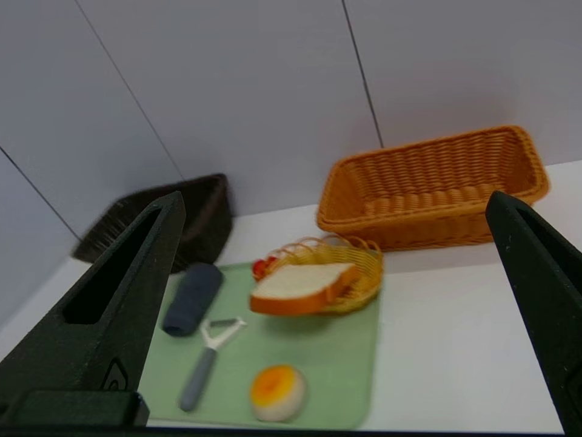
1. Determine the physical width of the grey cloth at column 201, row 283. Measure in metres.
0.052 m
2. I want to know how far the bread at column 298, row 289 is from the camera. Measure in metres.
0.463 m
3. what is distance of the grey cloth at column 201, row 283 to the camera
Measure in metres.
0.607 m
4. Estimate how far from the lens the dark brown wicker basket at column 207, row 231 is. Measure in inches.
26.7 in
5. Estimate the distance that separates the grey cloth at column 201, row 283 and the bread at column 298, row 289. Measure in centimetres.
20.9 cm
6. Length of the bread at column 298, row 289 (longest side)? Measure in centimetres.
11.5 cm
